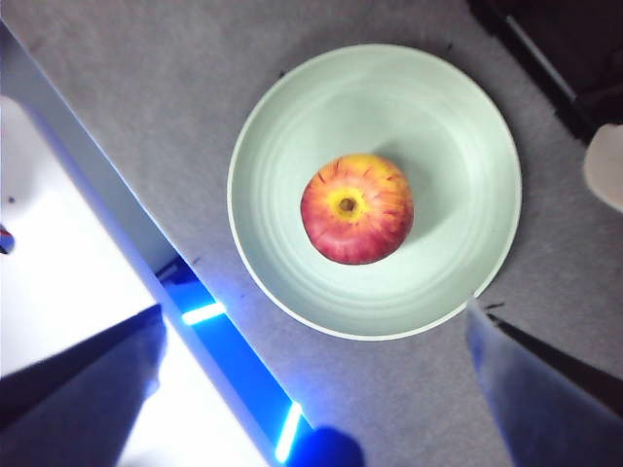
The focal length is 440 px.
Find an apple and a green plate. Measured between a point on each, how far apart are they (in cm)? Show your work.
Apple: pixel (357, 201), depth ≈ 25.7 cm
Green plate: pixel (390, 101), depth ≈ 30.4 cm
Gap across the image ≈ 7.8 cm
Depth gap = 30.4 − 25.7 = 4.7 cm
Total distance = √(gap across the image² + depth gap²) = √(7.8² + 4.7²) = 9.1 cm
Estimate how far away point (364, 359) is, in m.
0.331
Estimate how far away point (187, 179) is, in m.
0.344
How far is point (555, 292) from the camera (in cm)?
30.4
